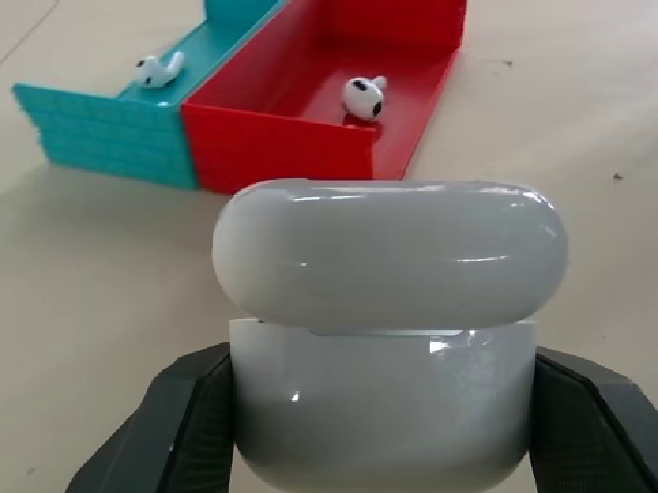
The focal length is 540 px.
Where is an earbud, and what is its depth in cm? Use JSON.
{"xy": [150, 74], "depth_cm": 32.0}
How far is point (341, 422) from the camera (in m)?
0.08
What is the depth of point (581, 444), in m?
0.07
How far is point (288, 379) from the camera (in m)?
0.08
